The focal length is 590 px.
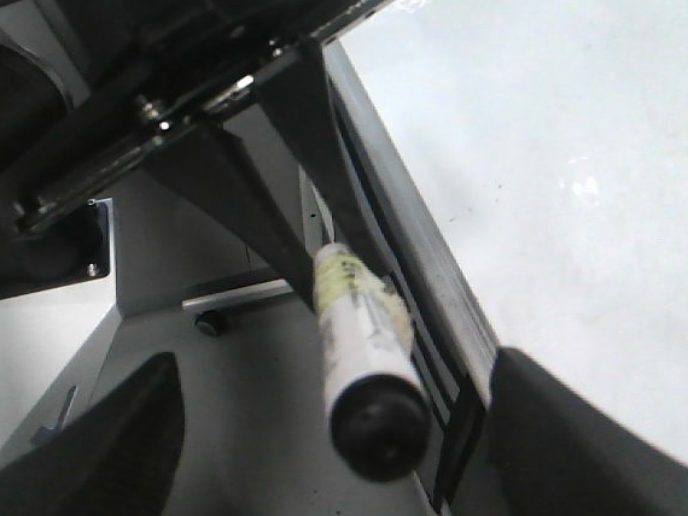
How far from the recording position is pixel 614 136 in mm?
277

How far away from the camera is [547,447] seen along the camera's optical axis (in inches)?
3.51

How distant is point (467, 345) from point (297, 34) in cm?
17.8

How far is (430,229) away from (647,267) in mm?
121

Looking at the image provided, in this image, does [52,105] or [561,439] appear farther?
[52,105]

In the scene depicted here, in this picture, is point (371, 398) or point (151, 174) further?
point (151, 174)

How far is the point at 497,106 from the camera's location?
0.337m

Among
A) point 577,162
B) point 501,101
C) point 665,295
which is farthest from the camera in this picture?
point 501,101

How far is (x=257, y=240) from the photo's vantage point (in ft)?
0.610

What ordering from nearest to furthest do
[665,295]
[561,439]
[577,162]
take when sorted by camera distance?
1. [561,439]
2. [665,295]
3. [577,162]

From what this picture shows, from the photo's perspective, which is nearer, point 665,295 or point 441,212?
point 665,295

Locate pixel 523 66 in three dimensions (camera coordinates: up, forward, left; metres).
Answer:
(0.108, 0.332, -0.101)

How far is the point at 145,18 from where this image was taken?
158 millimetres

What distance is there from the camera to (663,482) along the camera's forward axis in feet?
0.234

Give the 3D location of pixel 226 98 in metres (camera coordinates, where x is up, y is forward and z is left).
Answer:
(0.046, 0.169, 0.034)

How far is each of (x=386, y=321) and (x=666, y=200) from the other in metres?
0.178

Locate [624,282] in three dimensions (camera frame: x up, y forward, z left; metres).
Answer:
(-0.010, 0.253, -0.118)

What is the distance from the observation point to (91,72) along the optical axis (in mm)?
170

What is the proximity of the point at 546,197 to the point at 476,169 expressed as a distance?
51mm

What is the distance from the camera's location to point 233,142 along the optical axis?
17.8cm

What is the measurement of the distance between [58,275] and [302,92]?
330mm

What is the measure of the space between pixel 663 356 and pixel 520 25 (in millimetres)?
207

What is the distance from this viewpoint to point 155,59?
0.164m
